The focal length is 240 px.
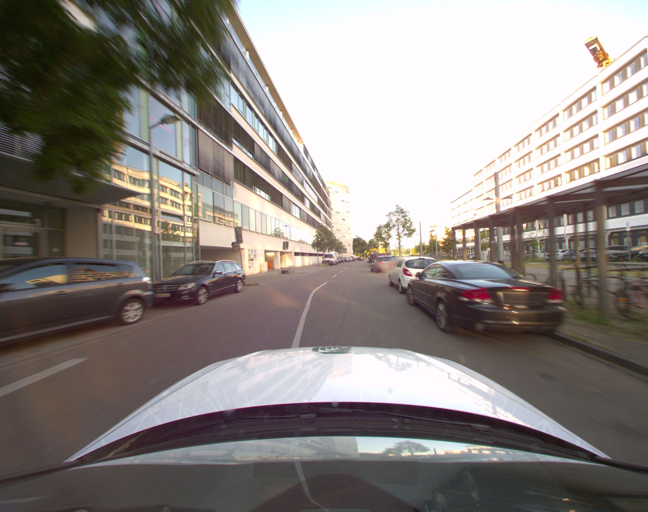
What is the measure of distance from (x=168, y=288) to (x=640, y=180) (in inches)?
459

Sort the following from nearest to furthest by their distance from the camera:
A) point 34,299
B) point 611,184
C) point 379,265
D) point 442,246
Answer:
1. point 34,299
2. point 611,184
3. point 379,265
4. point 442,246

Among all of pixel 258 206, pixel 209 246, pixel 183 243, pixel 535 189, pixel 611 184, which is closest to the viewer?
pixel 611 184

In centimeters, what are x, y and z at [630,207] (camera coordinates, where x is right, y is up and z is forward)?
(3570, 552, 2868)

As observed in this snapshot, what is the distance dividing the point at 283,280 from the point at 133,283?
10504 millimetres

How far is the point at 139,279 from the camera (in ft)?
19.9

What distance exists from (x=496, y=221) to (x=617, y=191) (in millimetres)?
4014

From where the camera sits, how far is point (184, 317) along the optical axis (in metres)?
6.56

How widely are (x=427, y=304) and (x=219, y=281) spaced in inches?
291

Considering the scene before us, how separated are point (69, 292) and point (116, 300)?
3.15 ft

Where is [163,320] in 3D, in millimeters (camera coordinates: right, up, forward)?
(-4344, -1701, 6381)

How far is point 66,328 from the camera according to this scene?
4585mm

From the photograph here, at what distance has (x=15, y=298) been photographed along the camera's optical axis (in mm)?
3890

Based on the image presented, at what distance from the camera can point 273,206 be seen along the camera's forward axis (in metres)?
28.7

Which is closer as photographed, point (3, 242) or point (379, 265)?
point (3, 242)

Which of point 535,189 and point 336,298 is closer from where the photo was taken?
point 336,298

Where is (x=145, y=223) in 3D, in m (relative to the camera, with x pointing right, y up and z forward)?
(-9.02, 1.51, 11.97)

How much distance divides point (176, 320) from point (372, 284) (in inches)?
371

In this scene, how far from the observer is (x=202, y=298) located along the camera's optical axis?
8082 millimetres

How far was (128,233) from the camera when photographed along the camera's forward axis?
12.0 meters

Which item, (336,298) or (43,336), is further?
(336,298)

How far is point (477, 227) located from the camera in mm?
9821

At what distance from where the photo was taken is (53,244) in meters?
9.92
